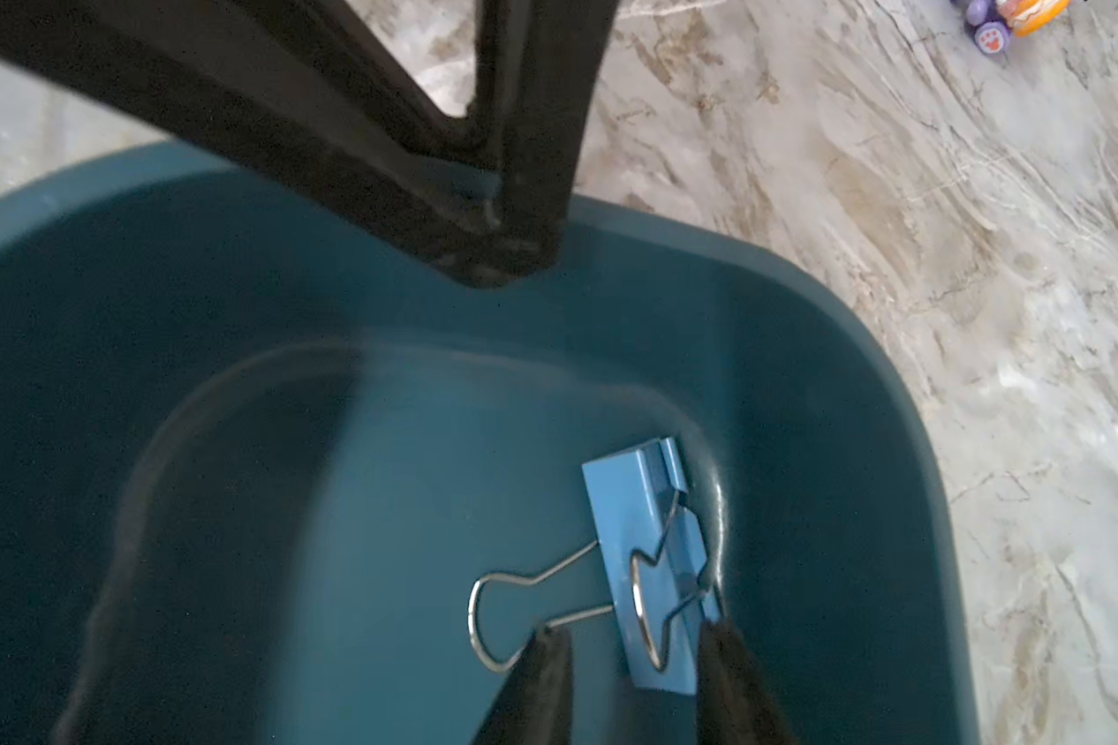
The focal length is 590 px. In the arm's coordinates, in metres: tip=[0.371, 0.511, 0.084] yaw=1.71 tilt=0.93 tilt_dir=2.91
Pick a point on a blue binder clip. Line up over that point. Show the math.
Blue binder clip: at (652, 547)
Going straight down, the gripper lands at: (541, 625)
Gap right in the picture ≈ 0.020 m
Gap up in the picture ≈ 0.016 m
Picture right, in the arm's axes = (cos(yaw), sin(yaw)) = (cos(1.71), sin(1.71)) = (-0.139, 0.990)
Picture up, in the arm's axes = (-sin(yaw), cos(yaw)) = (-0.990, -0.139)
Move = gap right × picture right + gap up × picture up = 0.020 × (-0.139, 0.990) + 0.016 × (-0.990, -0.139) = (-0.019, 0.018) m
New position = tip + move = (0.371, 0.511) + (-0.019, 0.018) = (0.352, 0.529) m
Length of the move = √((-0.019)² + 0.018²) = 0.026 m
Lined up already (within 0.02 m)? 0.026 ≥ 0.02, so no
